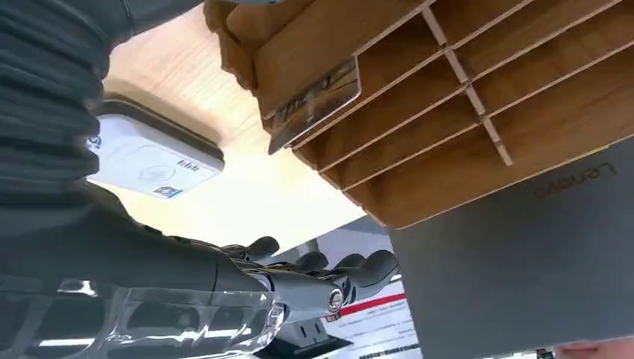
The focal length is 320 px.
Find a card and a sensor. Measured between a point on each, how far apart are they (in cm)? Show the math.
Card: pixel (314, 105), depth ≈ 16.2 cm
Sensor: pixel (149, 157), depth ≈ 28.2 cm
Gap across the image ≈ 14.6 cm
Depth gap = 28.2 - 16.2 = 12.0 cm
Distance = √(gap across the image² + depth gap²) = √(14.6² + 12.0²) = 18.9 cm
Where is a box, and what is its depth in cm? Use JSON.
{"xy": [448, 112], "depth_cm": 21.0}
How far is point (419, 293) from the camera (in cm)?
35.0
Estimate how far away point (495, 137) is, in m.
0.204
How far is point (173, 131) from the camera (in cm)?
28.5
